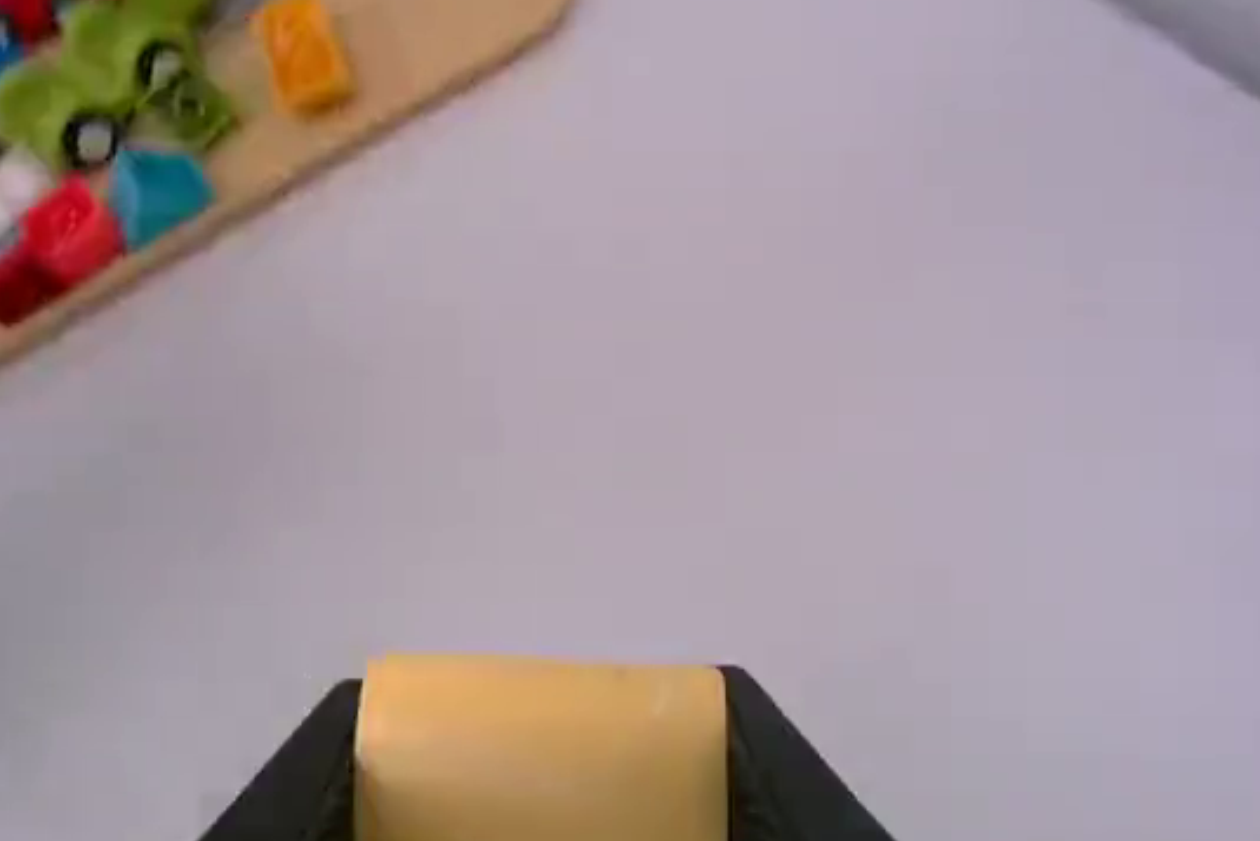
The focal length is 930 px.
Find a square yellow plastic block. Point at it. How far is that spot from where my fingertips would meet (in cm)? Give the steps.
Where the fingertips would meet: at (546, 726), depth: about 9.5 cm
Square yellow plastic block: at (293, 24), depth: about 42.2 cm
Forward = object depth - fingertip depth = 42.2 - 9.5 = 32.7 cm
Right of the fingertips: about -11.4 cm
Down from the fingertips: about -20.1 cm
Distance = sqrt(forward^2 + right^2 + down^2) = sqrt(32.7^2 + (-11.4)^2 + (-20.1)^2) = 40.0 cm
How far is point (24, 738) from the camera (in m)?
0.323
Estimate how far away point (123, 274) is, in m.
0.395
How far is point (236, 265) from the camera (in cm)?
40.0
